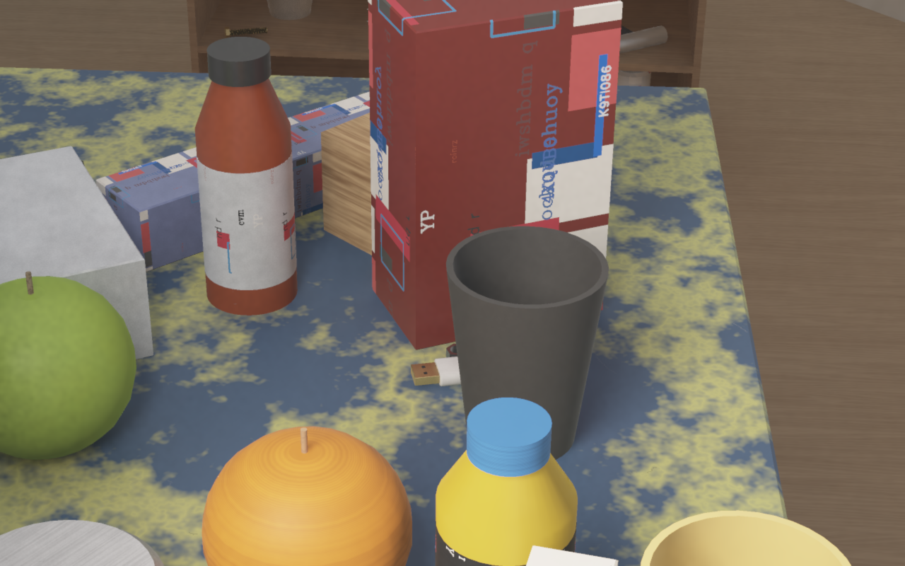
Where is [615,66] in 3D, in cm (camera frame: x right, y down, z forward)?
(7.7, -10.1, 81.3)

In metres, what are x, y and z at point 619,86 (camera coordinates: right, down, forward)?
(0.108, -0.127, 1.119)

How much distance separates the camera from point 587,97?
2.674 feet

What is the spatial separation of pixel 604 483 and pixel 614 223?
9.34 inches

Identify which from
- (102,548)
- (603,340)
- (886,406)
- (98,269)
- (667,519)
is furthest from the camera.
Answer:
(886,406)

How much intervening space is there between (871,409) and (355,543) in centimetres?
161.9

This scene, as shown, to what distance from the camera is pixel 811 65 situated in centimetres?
306.1

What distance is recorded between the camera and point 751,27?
3.208 meters

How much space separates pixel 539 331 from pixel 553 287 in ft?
0.200

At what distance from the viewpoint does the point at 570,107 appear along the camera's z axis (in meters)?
0.814

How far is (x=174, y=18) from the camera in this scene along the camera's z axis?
3215 mm

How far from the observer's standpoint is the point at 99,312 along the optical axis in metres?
0.750

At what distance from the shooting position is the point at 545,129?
81.5cm

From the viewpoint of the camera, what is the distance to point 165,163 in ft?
3.074

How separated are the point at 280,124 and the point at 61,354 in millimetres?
173

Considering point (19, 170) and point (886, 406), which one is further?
point (886, 406)

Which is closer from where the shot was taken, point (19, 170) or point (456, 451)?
point (456, 451)
